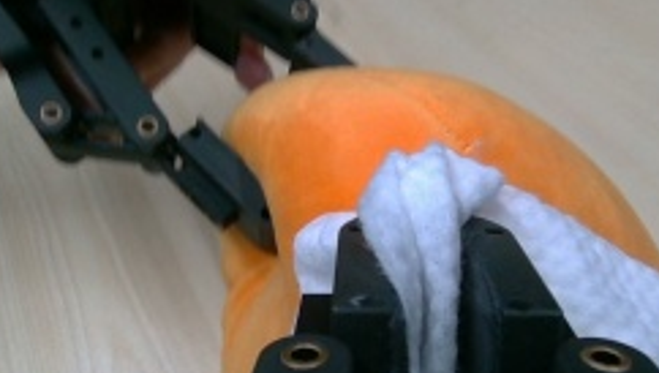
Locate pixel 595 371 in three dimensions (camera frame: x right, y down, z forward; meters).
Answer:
(0.029, 0.020, 0.061)

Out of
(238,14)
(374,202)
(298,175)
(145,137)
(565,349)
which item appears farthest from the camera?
(238,14)

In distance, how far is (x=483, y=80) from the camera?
0.341 m

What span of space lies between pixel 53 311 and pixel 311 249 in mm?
208

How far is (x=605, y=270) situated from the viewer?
0.095 metres

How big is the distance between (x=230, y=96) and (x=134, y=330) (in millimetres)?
154

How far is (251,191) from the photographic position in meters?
0.135

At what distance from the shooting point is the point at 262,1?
170mm

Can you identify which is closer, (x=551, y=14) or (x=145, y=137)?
(x=145, y=137)

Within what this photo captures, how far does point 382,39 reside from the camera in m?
0.377

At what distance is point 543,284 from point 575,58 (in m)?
0.310

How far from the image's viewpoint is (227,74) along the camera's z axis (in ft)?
1.202

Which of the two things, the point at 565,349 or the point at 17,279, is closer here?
the point at 565,349

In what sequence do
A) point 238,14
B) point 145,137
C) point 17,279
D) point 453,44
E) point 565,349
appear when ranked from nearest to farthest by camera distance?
point 565,349 → point 145,137 → point 238,14 → point 17,279 → point 453,44

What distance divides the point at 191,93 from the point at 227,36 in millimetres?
157

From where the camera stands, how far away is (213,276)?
264 millimetres

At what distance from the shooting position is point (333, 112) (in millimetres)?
122

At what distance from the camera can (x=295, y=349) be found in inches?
2.69

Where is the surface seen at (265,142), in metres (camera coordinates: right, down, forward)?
(-0.013, -0.009, 0.126)

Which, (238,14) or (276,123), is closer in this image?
(276,123)

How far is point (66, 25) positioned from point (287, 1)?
0.058 meters

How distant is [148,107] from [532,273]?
11.1cm

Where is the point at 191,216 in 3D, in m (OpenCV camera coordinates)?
(-0.066, 0.015, 0.291)
